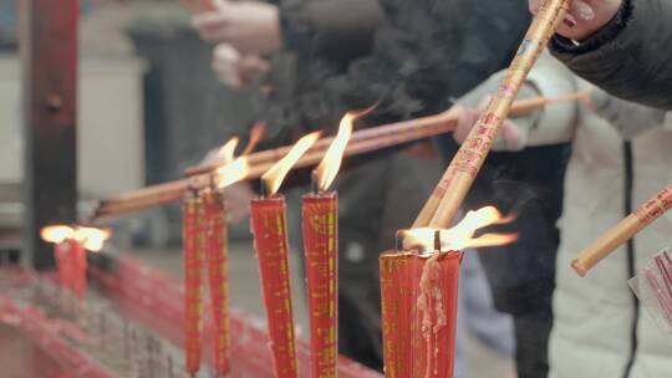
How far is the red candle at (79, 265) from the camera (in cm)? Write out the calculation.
Edge pixels: (78, 241), (79, 298)
Physical size ≈ 5.7 cm
Size in pixels = sqrt((79 - 78)^2 + (298 - 241)^2) = 57 px
Focal length ≈ 2730 px
Depth = focal length * physical size / size in pixels = 2730 * 5.7 / 57 = 273.0 cm
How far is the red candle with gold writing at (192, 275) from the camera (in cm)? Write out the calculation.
Edge pixels: (193, 194), (193, 377)
Physical size ≈ 15.4 cm
Size in pixels = 377 - 194 = 183 px
Depth = focal length * physical size / size in pixels = 2730 * 15.4 / 183 = 229.7 cm
